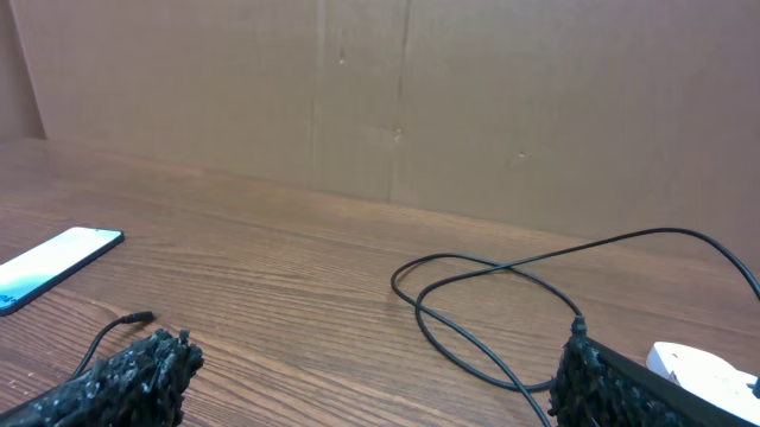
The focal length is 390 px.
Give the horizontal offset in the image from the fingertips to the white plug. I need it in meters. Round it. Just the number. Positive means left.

-0.24

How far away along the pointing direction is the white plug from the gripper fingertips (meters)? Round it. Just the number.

0.13

